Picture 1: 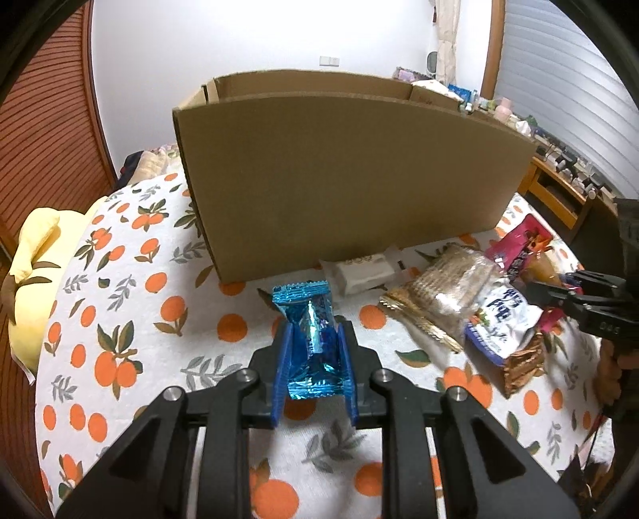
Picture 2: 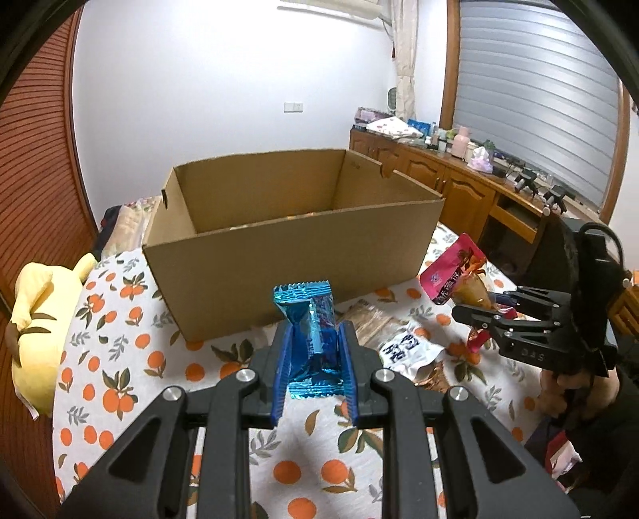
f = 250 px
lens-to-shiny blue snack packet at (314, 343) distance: 11 centimetres
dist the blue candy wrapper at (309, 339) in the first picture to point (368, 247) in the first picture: 10 centimetres
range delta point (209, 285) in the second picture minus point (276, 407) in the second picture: 12 centimetres
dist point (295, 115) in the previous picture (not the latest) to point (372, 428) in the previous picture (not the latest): 12 centimetres
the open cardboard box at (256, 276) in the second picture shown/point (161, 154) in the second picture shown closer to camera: the open cardboard box at (256, 276) in the second picture shown
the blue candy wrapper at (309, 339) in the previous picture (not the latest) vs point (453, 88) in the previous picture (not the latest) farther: point (453, 88) in the previous picture (not the latest)
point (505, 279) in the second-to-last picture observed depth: 16 centimetres
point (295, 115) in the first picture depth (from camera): 9 centimetres
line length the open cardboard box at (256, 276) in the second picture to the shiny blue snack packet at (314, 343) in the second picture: 11 centimetres
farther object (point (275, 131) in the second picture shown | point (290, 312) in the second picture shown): point (275, 131) in the second picture shown
